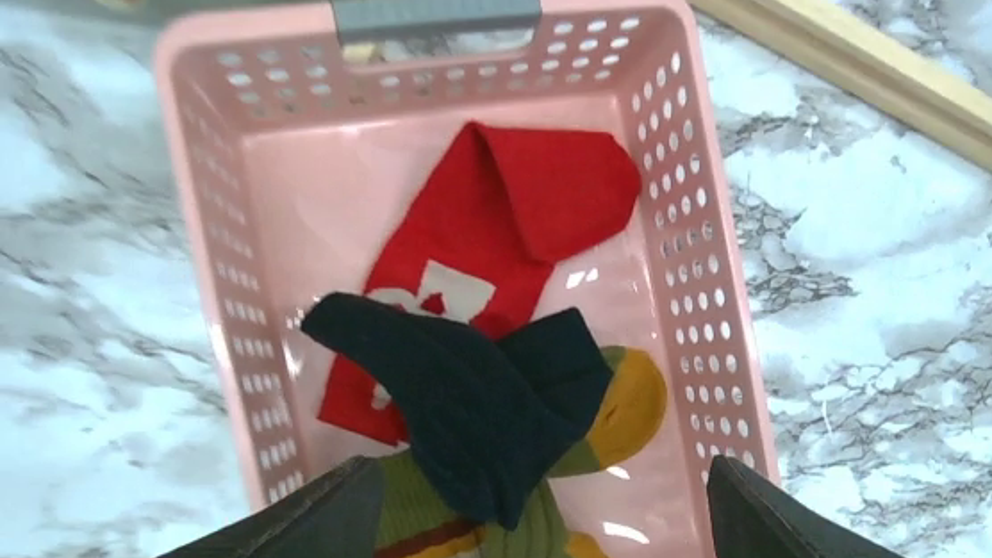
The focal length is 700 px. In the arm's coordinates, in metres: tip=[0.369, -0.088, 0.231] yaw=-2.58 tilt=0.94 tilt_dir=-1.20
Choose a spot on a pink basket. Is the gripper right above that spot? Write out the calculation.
Pink basket: at (304, 150)
Spot straight below the gripper: (479, 444)
Gap right in the image ≈ -0.076 m
Gap up in the image ≈ 0.138 m
Image right, in the arm's axes = (cos(yaw), sin(yaw)) = (cos(-2.58), sin(-2.58)) = (-0.846, -0.533)
Image up, in the arm's axes = (-sin(yaw), cos(yaw)) = (0.533, -0.846)
Move = gap right × image right + gap up × image up = -0.076 × (-0.846, -0.533) + 0.138 × (0.533, -0.846) = (0.138, -0.076) m
Goal = tip + move = (0.369, -0.088) + (0.138, -0.076) = (0.507, -0.164) m
Distance to move = √(0.138² + (-0.076)²) = 0.158 m
Lined up (within 0.02 m)? 0.158 ≥ 0.02, so no
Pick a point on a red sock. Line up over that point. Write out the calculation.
Red sock: at (512, 200)
Spot straight below the gripper: (479, 444)
Gap right in the image ≈ 0.018 m
Gap up in the image ≈ 0.109 m
Image right, in the arm's axes = (cos(yaw), sin(yaw)) = (cos(-2.58), sin(-2.58)) = (-0.846, -0.533)
Image up, in the arm's axes = (-sin(yaw), cos(yaw)) = (0.533, -0.846)
Move = gap right × image right + gap up × image up = 0.018 × (-0.846, -0.533) + 0.109 × (0.533, -0.846) = (0.043, -0.102) m
Goal = tip + move = (0.369, -0.088) + (0.043, -0.102) = (0.412, -0.190) m
Distance to move = √(0.043² + (-0.102)²) = 0.111 m
Lined up already (within 0.02 m)? 0.111 ≥ 0.02, so no
